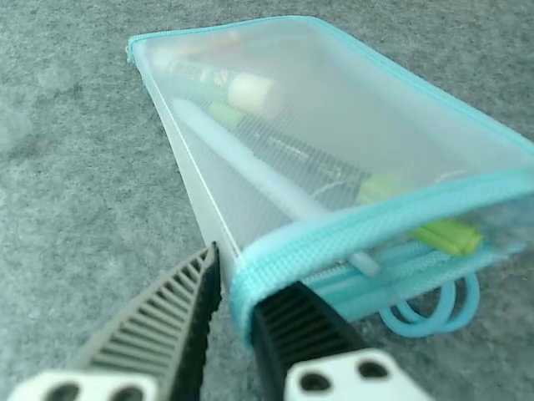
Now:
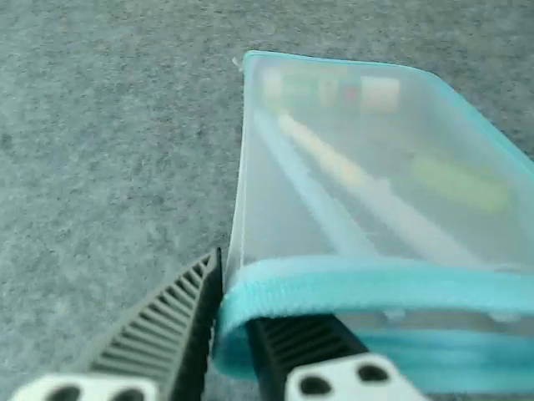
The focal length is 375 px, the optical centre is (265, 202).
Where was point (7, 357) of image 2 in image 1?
[49, 308]
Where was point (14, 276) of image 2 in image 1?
[69, 227]
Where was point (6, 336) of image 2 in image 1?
[52, 285]
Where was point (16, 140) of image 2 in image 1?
[89, 92]
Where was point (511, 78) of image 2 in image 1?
out of view
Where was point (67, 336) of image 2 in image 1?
[114, 296]
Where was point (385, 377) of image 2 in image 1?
on the gripper
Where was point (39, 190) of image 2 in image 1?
[106, 145]
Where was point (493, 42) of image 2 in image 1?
out of view
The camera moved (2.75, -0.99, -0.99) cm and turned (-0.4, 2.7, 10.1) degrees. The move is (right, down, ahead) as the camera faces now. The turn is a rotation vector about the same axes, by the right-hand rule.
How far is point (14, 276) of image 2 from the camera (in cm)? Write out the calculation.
Same point in image 1: (69, 227)
Lens distortion: small
Without the rotation = (69, 227) rotated by (0.4, -2.7, -10.1) degrees = (54, 261)
Disparity in x = 54 - 14 = 40 px
Pixels from centre = 54 - 265 = -211 px
Depth = (focal length * move right - pixels from centre * move ahead) / disparity = (375 * 2.75 - (-211) * (-0.99)) / 40 = (1031.25 - 208.89) / 40 = 822.36 / 40 = 20.6 cm
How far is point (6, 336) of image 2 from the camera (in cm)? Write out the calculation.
Same point in image 1: (52, 285)
Lens distortion: small
Without the rotation = (52, 285) rotated by (0.4, -2.7, -10.1) degrees = (47, 323)
Disparity in x = 47 - 6 = 41 px
Pixels from centre = 47 - 265 = -218 px
Depth = (focal length * move right - pixels from centre * move ahead) / disparity = (375 * 2.75 - (-218) * (-0.99)) / 41 = (1031.25 - 215.82) / 41 = 815.43 / 41 = 19.9 cm
